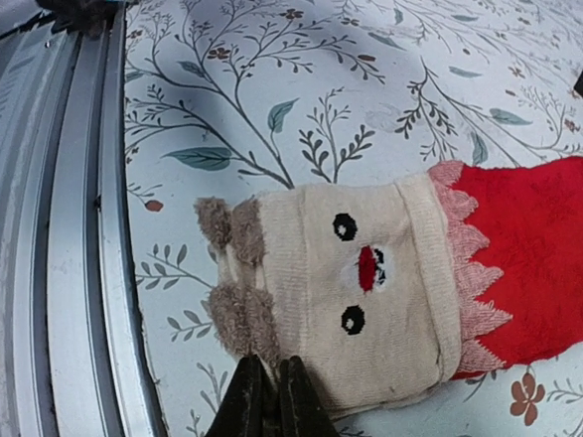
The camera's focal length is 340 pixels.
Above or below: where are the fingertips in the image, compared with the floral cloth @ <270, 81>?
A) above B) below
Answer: B
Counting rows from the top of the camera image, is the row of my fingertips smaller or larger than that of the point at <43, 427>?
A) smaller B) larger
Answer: A
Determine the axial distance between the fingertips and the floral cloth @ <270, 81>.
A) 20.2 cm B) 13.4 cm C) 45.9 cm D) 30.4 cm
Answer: B
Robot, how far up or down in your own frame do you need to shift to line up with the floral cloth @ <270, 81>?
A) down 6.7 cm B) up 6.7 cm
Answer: B
